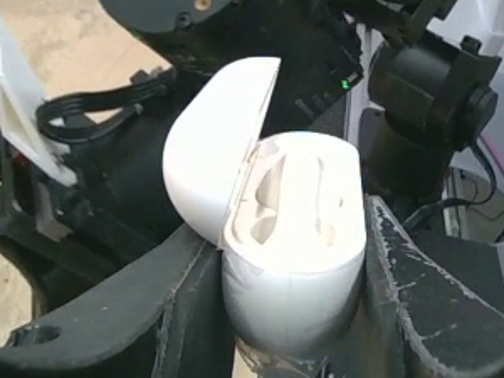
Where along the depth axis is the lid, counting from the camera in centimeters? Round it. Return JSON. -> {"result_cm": 11}
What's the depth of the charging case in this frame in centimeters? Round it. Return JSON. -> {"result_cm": 10}
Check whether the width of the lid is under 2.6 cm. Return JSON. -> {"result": true}
